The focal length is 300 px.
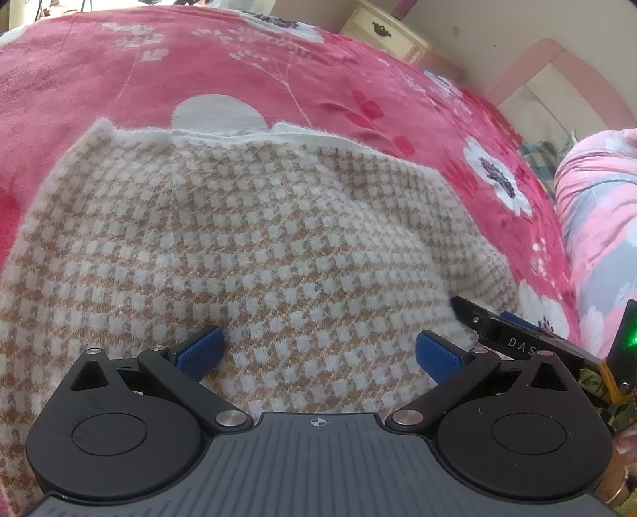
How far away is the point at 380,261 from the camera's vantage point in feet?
0.620

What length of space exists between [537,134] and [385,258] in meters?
1.249

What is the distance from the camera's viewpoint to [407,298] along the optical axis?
0.610 feet

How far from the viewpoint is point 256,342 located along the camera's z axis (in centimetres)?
14.4

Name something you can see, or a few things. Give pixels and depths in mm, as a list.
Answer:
- checked sweater [247,239]: 172 mm
- red floral blanket [239,76]: 322 mm

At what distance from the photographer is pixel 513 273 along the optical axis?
39.6 cm

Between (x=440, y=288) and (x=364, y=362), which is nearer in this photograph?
(x=364, y=362)

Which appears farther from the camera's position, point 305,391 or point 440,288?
point 440,288

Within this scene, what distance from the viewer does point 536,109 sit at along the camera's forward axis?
2.923 ft

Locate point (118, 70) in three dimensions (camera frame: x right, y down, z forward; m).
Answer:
(-0.236, -0.227, 0.237)

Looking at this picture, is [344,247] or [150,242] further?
[344,247]

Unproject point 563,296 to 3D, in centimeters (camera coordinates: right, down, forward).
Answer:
(50.8, 6.9, 46.6)

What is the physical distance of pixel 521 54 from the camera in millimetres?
900

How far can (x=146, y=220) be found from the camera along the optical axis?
15.2 centimetres

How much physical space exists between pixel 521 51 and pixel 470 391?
161.2 centimetres

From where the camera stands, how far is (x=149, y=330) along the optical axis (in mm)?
122

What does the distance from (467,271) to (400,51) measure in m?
1.220

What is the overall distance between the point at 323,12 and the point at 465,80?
32.07 inches
